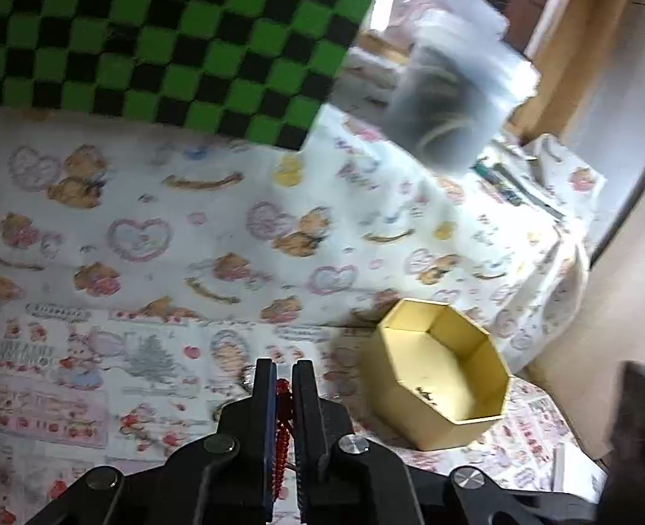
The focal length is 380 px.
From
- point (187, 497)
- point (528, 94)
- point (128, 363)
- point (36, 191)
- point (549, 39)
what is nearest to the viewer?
point (187, 497)

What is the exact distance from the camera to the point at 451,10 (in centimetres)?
34.7

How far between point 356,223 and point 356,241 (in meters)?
0.016

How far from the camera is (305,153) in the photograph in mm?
191

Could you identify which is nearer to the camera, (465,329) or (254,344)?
(254,344)

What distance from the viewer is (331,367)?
0.272 meters

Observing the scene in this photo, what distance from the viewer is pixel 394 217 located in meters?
0.246

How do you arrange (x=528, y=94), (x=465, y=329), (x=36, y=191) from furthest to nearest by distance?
(x=465, y=329), (x=528, y=94), (x=36, y=191)

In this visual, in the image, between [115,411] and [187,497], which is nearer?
[187,497]

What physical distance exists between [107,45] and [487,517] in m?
0.173

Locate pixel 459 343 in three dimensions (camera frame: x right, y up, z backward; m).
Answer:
(0.130, -0.075, -0.332)

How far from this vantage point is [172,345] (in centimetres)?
22.1

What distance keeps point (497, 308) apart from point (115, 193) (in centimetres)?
38.1

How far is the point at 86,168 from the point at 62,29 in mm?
76

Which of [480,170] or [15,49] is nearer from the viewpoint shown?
[15,49]

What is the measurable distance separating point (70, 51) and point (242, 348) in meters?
0.206

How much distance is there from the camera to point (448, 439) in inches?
9.42

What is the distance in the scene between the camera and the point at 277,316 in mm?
278

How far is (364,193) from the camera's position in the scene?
22.3cm

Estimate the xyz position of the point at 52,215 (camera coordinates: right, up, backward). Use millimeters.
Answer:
(-140, 26, -159)

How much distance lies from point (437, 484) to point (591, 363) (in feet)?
1.463

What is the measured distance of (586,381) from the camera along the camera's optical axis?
376mm

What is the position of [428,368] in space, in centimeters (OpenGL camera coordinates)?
(9.3, -9.1, -30.9)
